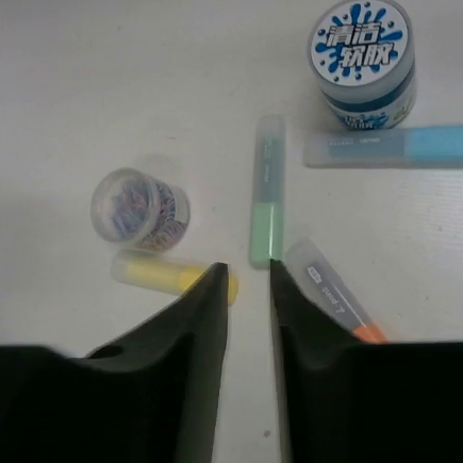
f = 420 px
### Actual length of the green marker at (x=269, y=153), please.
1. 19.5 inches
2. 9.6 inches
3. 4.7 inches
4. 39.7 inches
3. 4.7 inches

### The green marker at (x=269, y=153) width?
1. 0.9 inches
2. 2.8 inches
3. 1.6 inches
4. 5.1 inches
1. 0.9 inches

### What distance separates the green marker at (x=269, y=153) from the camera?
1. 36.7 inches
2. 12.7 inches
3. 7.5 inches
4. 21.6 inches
2. 12.7 inches

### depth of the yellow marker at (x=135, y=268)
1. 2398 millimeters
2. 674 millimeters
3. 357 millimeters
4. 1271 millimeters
3. 357 millimeters

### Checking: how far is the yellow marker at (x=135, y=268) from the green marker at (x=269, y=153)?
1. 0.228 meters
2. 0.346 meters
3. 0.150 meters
3. 0.150 meters

